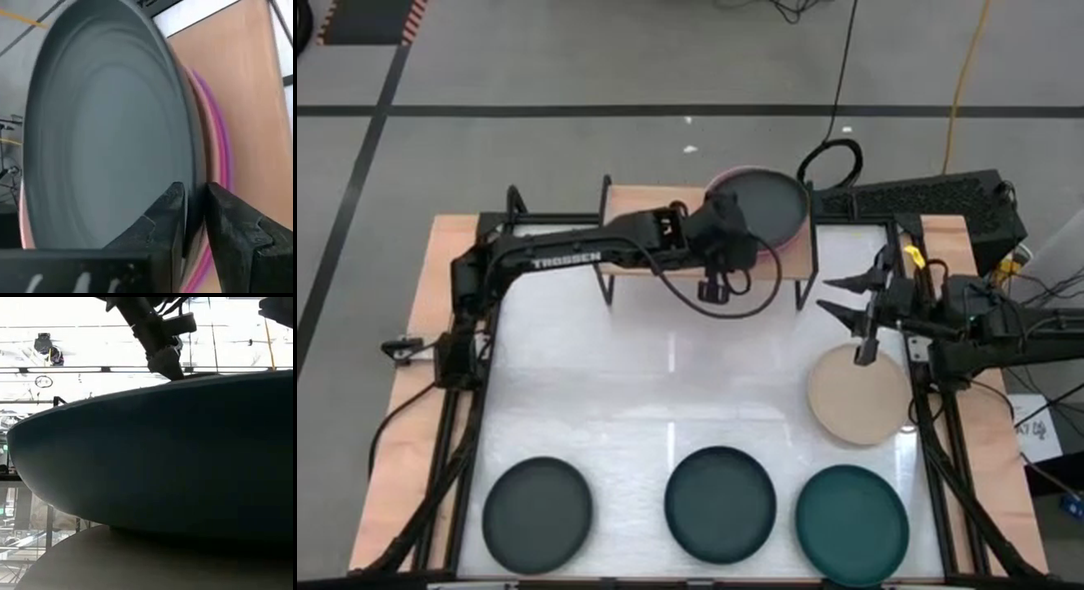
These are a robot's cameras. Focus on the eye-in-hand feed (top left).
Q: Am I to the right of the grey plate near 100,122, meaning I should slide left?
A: Yes
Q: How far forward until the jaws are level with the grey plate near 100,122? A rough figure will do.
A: 8 centimetres ahead.
